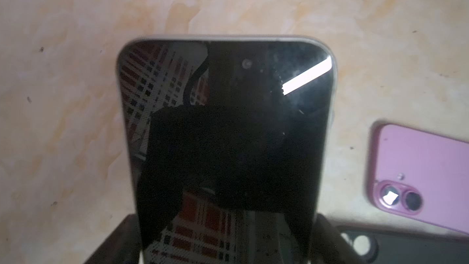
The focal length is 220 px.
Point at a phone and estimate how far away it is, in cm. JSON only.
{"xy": [452, 184], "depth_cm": 19.3}
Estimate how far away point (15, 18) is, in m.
0.227
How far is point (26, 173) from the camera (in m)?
0.199
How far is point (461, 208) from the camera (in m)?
0.189
